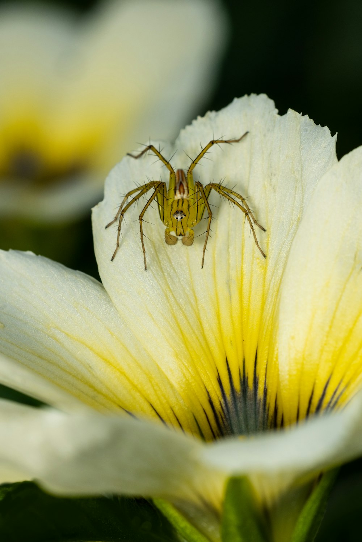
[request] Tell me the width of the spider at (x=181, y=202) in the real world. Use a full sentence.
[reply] The spider at (x=181, y=202) is roughly 1.3 cm across.
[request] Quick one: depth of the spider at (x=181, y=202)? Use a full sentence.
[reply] Seen from the camera, the spider at (x=181, y=202) lies at a depth of 10.3 cm.
